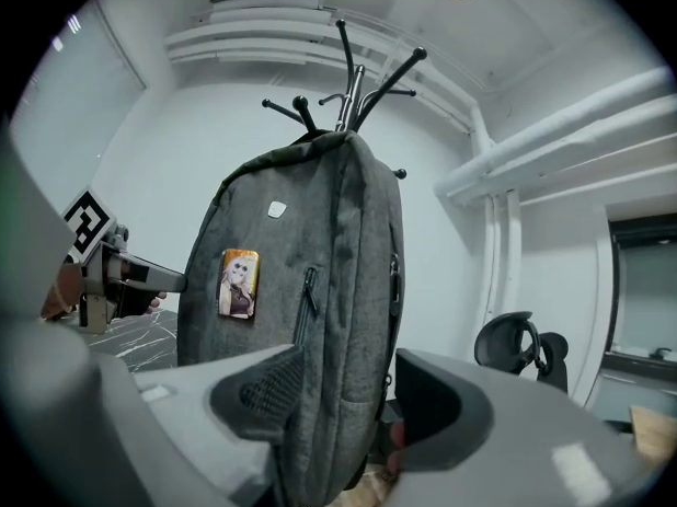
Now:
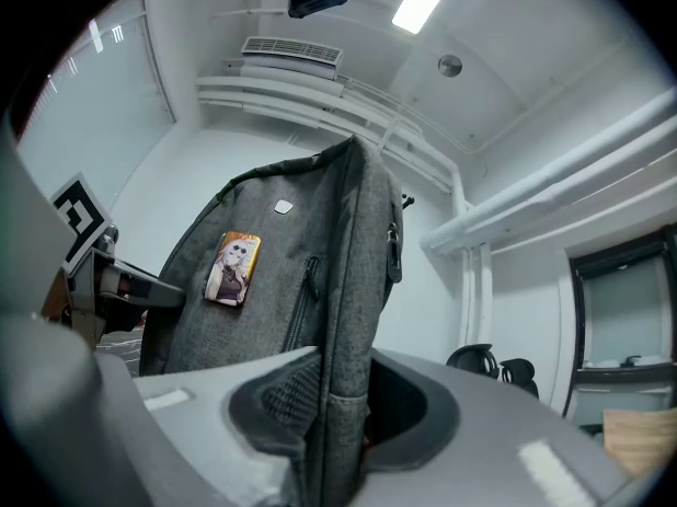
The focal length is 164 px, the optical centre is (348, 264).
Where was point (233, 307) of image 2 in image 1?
moved
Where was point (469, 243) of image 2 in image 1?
[494, 190]
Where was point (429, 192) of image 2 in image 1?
[444, 130]
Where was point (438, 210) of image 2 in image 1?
[455, 154]
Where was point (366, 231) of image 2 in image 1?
moved
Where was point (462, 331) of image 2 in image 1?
[484, 295]
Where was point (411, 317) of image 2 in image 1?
[424, 276]
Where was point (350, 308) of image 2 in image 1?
moved
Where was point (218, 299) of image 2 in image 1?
moved
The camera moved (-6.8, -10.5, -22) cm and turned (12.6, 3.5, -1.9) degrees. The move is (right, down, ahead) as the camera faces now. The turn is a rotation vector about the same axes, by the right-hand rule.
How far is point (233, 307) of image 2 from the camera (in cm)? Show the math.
In image 1: it moved, so can't triangulate
Estimated depth ≈ 13.1 cm
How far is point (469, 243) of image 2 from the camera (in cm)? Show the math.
In image 1: (494, 190)
Lens distortion: too large to triangulate
Estimated depth ≈ 131.9 cm
